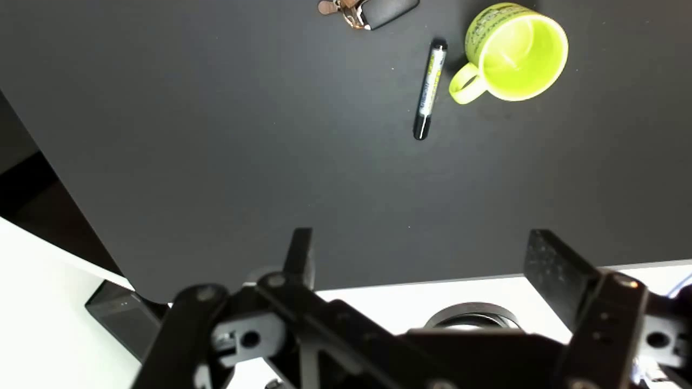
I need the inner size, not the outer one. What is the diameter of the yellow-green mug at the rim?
7.9 cm.

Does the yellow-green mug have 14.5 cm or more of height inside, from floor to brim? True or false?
False.

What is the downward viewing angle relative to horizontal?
56°.

